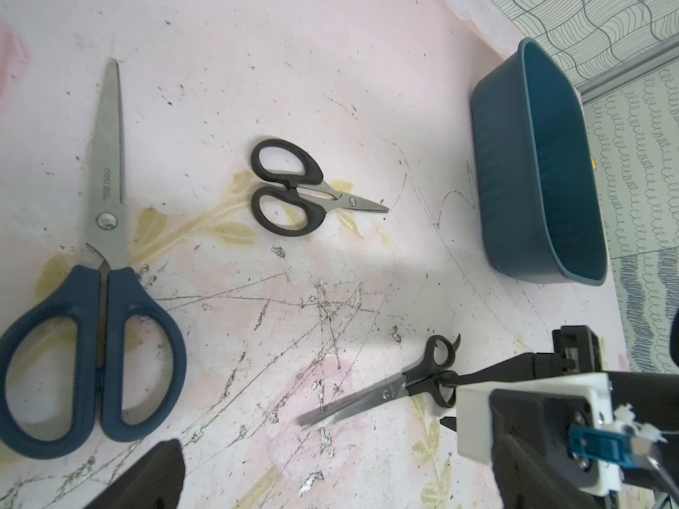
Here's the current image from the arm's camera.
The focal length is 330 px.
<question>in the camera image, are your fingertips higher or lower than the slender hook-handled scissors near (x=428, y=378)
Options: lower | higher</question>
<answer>lower</answer>
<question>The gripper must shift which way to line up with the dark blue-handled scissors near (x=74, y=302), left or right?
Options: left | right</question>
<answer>left</answer>
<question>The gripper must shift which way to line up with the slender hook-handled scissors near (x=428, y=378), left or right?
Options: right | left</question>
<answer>right</answer>
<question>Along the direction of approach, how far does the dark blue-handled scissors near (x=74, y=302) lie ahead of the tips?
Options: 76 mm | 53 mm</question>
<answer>53 mm</answer>
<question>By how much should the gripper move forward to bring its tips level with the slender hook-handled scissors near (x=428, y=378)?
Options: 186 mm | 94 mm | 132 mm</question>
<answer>132 mm</answer>
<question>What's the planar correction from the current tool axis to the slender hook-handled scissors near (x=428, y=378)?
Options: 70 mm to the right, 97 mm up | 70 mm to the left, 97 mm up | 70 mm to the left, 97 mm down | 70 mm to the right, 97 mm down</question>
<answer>70 mm to the right, 97 mm down</answer>
